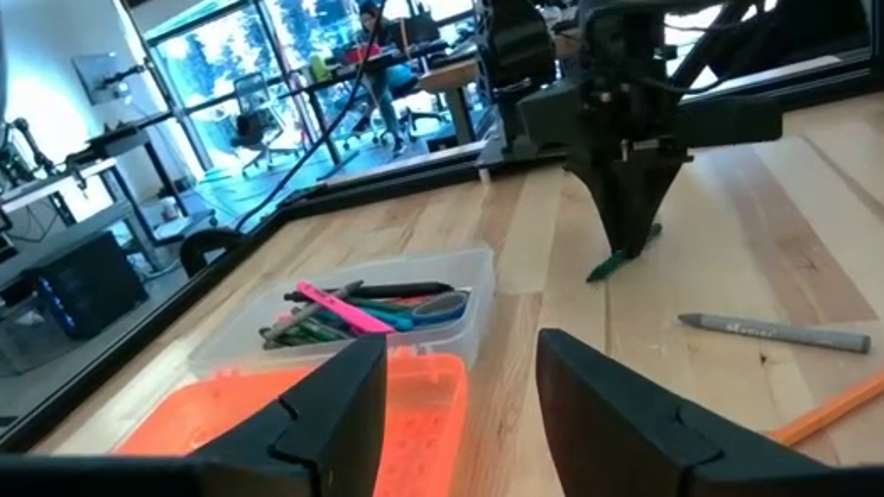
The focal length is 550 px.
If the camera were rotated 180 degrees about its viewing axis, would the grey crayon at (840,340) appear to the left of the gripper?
yes
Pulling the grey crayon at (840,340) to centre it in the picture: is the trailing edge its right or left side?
right
